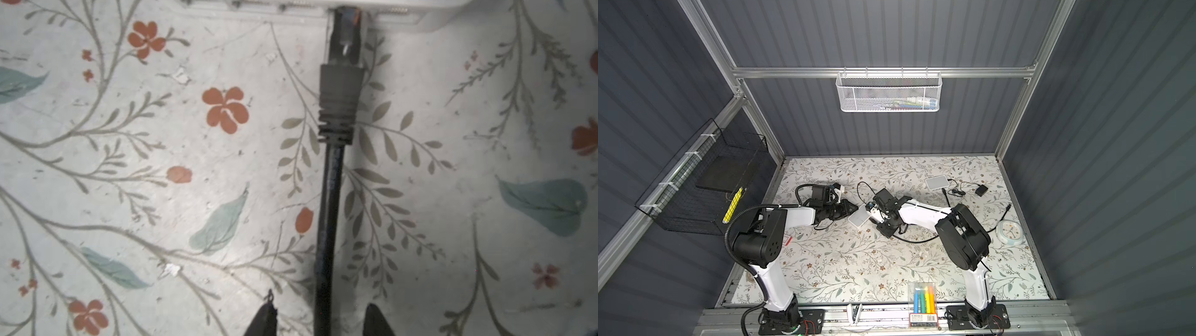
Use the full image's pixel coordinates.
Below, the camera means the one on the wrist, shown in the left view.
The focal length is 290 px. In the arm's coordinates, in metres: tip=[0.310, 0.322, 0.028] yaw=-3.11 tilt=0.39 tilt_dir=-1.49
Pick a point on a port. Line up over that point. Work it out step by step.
Port: pixel (344, 8)
Spot straight below the gripper: (317, 304)
Error right in the picture ≈ 0.008 m
Error up in the picture ≈ 0.090 m
Picture right, in the arm's axes = (cos(yaw), sin(yaw)) = (cos(-3.11), sin(-3.11)) = (-1.000, -0.032)
Picture up, in the arm's axes = (-sin(yaw), cos(yaw)) = (0.032, -1.000)
Move = error right × picture right + error up × picture up = 0.008 × (-1.000, -0.032) + 0.090 × (0.032, -1.000) = (-0.005, -0.090) m
Target = tip + move = (0.310, 0.322) + (-0.005, -0.090) = (0.305, 0.232) m
Distance to move = √((-0.005)² + (-0.090)²) = 0.090 m
Lined up before the move (within 0.02 m)? 0.090 ≥ 0.02, so no
